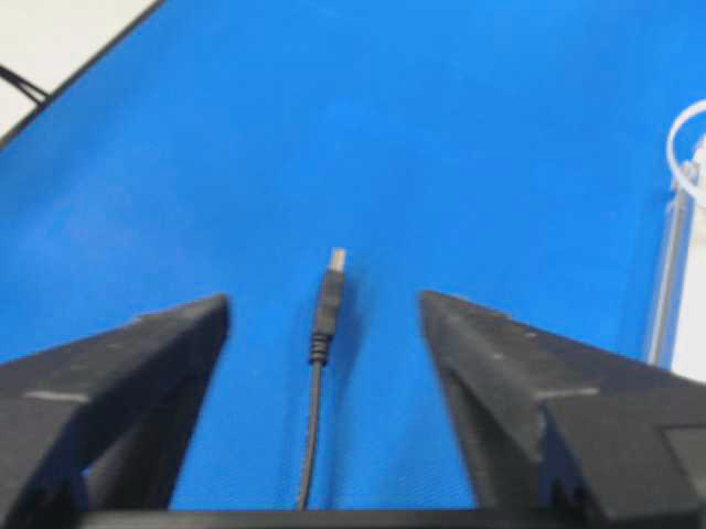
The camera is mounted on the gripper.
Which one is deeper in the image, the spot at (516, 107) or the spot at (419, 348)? spot at (516, 107)
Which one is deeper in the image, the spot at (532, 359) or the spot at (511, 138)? spot at (511, 138)
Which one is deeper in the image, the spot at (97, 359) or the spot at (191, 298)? spot at (191, 298)
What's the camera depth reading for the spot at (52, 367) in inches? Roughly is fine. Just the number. 4
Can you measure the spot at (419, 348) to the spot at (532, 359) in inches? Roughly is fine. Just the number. 6
